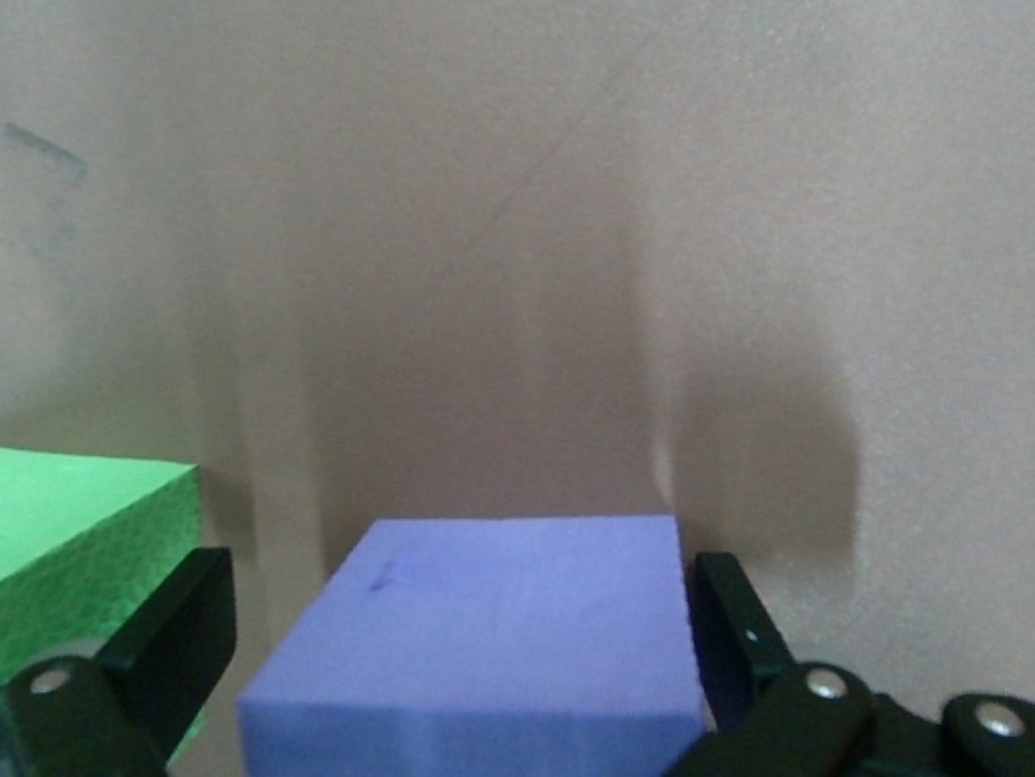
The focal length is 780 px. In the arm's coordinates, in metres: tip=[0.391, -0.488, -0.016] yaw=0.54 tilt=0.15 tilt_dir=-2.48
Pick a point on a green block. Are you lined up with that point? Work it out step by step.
Green block: pixel (23, 566)
Going straight down, the gripper lands at: (463, 596)
Gap right in the image ≈ -0.057 m
Gap up in the image ≈ 0.028 m
Image right, in the arm's axes = (cos(yaw), sin(yaw)) = (cos(0.54), sin(0.54)) = (0.858, 0.514)
Image up, in the arm's axes = (-sin(yaw), cos(yaw)) = (-0.514, 0.858)
Move = gap right × image right + gap up × image up = -0.057 × (0.858, 0.514) + 0.028 × (-0.514, 0.858) = (-0.063, -0.005) m
Target = tip + move = (0.391, -0.488) + (-0.063, -0.005) = (0.328, -0.493) m
Distance to move = √((-0.063)² + (-0.005)²) = 0.063 m
Lined up (within 0.02 m)? 0.063 ≥ 0.02, so no
